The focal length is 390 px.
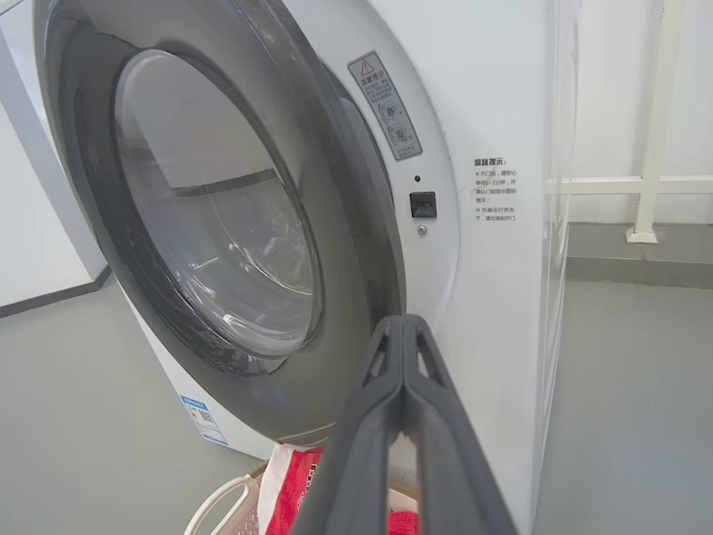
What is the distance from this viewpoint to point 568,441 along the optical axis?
55.8 cm

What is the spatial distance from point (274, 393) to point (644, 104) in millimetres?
943

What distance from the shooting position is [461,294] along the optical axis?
1.012ft

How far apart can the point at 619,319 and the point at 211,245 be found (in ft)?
2.541

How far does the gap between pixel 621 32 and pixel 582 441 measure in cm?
81.0

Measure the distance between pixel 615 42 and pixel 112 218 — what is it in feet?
3.200

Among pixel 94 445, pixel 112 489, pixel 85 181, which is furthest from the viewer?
pixel 94 445

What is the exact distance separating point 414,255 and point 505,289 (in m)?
0.083

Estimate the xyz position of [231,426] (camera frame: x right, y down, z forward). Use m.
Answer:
(-0.195, 0.249, 0.628)

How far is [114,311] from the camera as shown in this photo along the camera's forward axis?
125.6 centimetres

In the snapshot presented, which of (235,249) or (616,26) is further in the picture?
(616,26)

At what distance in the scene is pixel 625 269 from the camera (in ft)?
2.731

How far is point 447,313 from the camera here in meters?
0.326

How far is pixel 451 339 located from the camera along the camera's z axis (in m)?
0.334

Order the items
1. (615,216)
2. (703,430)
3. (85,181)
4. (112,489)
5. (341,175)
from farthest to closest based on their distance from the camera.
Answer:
(615,216), (112,489), (703,430), (85,181), (341,175)

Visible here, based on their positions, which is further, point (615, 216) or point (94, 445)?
point (615, 216)

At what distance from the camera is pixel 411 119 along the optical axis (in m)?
0.280

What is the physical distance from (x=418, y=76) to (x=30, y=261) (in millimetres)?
1540

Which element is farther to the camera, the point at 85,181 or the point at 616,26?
the point at 616,26

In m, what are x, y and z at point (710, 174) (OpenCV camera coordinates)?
(0.799, -0.210, 0.792)

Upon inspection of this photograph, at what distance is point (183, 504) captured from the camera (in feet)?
2.019

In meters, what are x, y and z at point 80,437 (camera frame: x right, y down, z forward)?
(-0.540, 0.334, 0.790)

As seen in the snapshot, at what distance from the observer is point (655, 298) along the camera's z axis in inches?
30.66
